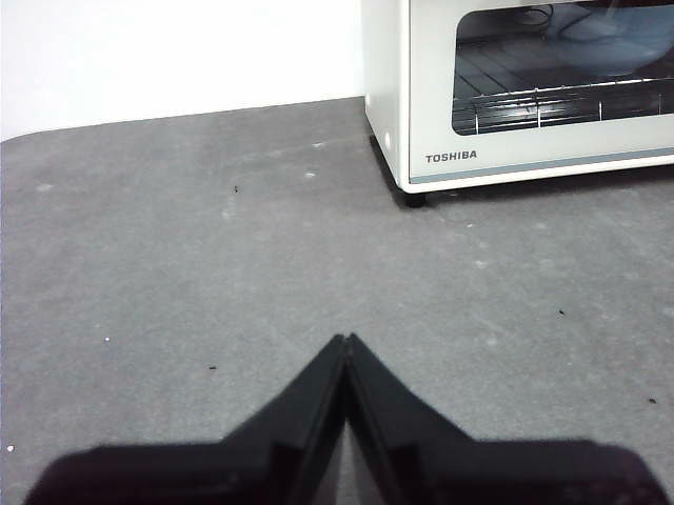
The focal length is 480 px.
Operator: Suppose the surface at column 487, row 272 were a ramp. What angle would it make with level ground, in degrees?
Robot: 0°.
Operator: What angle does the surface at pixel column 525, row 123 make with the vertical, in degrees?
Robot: 1°.
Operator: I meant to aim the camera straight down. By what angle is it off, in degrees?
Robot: 56°.
